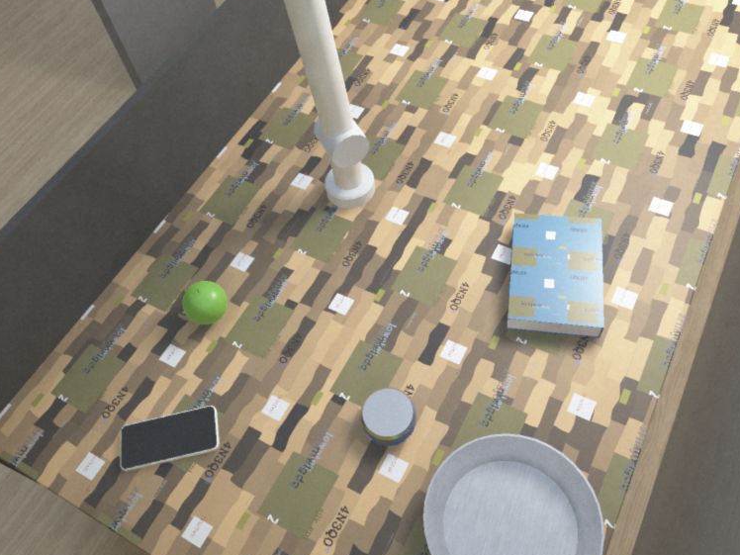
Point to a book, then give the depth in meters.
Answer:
[556,275], 1.102 meters

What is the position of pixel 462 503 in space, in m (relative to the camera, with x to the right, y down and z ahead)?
(0.134, 0.326, 0.947)

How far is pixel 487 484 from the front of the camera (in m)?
0.958

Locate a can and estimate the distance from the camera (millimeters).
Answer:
(388, 416), 996 millimeters

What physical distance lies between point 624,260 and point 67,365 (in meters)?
0.989

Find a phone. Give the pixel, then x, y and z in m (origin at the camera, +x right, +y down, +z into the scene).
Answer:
[169, 438], at (-0.319, 0.257, 1.040)

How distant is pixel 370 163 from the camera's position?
1.328 meters

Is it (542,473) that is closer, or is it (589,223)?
(542,473)

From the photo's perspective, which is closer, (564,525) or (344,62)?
(564,525)

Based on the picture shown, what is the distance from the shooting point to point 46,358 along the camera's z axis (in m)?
1.153

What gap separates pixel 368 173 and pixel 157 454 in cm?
63.0

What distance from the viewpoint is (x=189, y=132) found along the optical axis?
1.277m

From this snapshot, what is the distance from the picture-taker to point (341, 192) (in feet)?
4.096

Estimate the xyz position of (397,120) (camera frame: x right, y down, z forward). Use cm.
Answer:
(5.7, -33.2, 138.8)

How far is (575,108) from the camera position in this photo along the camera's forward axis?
4.448 feet

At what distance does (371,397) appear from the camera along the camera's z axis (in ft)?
3.335

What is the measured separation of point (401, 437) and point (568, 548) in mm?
275

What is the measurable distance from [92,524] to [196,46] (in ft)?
3.852

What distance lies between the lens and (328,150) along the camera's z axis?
1.147 metres

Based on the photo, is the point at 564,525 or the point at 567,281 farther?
the point at 567,281
